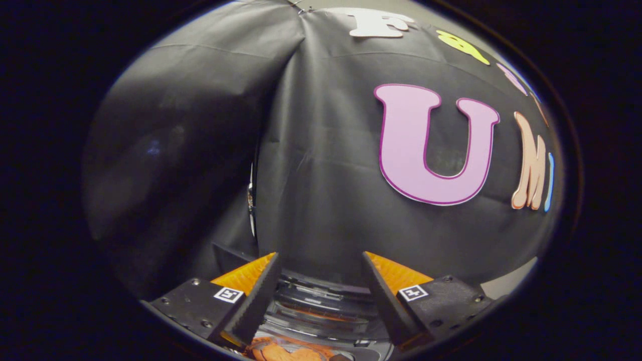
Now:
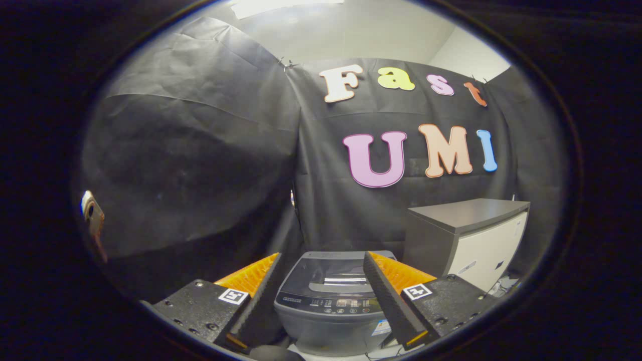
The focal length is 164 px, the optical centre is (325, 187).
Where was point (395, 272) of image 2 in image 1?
on the gripper
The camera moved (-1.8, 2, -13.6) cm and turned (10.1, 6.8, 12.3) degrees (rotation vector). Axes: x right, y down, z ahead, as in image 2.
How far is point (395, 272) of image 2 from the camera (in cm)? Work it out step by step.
In image 1: it moves with the camera, so can't triangulate
Estimated depth ~ 10.0 cm
